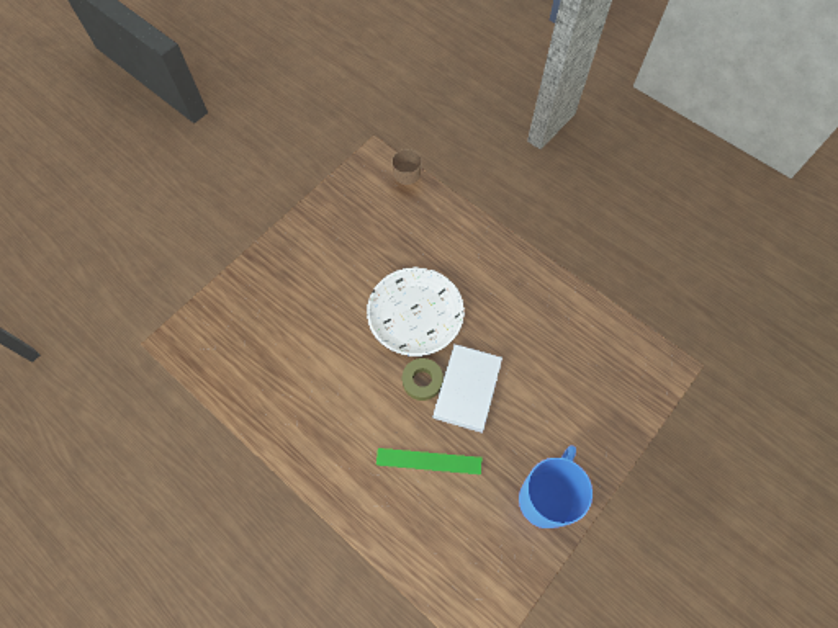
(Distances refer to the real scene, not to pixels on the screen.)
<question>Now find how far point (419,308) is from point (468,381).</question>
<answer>About 16.2 centimeters</answer>
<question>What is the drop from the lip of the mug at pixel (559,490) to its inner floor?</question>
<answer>About 9.8 centimeters</answer>
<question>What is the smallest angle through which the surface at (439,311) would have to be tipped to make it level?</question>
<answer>About 2°</answer>
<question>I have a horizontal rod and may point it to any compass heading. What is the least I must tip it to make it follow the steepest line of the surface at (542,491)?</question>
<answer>About 0°</answer>
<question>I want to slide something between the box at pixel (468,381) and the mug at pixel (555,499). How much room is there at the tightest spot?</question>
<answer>About 9.8 centimeters</answer>
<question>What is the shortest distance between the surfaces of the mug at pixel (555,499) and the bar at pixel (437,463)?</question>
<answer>About 6.4 centimeters</answer>
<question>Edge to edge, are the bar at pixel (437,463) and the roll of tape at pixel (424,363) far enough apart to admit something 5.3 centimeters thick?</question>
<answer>Yes</answer>
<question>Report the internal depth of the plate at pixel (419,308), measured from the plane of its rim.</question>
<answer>About 1.7 centimeters</answer>
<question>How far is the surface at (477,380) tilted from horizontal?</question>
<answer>About 0°</answer>
